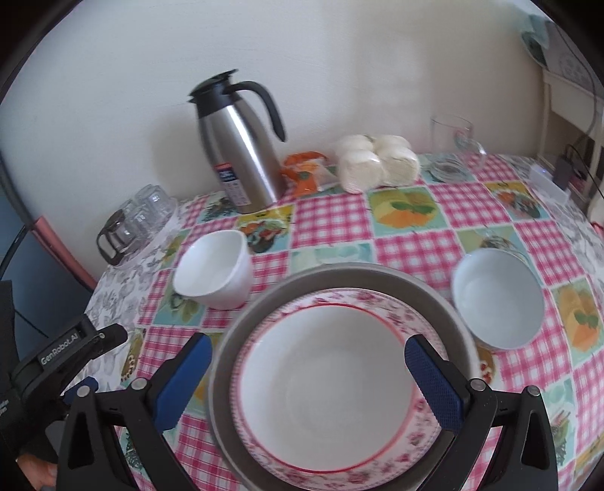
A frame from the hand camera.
Query: Which is the more distant of point x=298, y=336 and the steel thermos jug near x=242, y=151?
A) the steel thermos jug near x=242, y=151
B) point x=298, y=336
Result: A
Query: Pick the farther one: the orange packet near x=306, y=170 or the grey metal plate near x=340, y=278.
A) the orange packet
B) the grey metal plate
Result: A
Query: How do point x=389, y=150 and the floral-rimmed plate near x=332, y=382 compare, which is closer to the camera?
A) the floral-rimmed plate near x=332, y=382
B) point x=389, y=150
Result: A
Query: the depth at point x=263, y=331?
A) 49 millimeters
B) 212 millimeters
C) 102 millimeters
Result: B
Query: At what distance from the camera does the pale blue bowl near x=498, y=298 appear?
A) 185 millimeters
B) 86 millimeters
Result: A
Query: I need to know which is nearer the camera, point x=267, y=179 or point x=494, y=342.
A) point x=267, y=179
B) point x=494, y=342
Result: B
Query: the depth at point x=271, y=465?
A) 127 millimeters
B) 72 millimeters
Result: A
Query: distance camera point x=432, y=301
A) 319 millimeters
B) 184 millimeters
C) 554 millimeters
D) 106 millimeters
Result: B
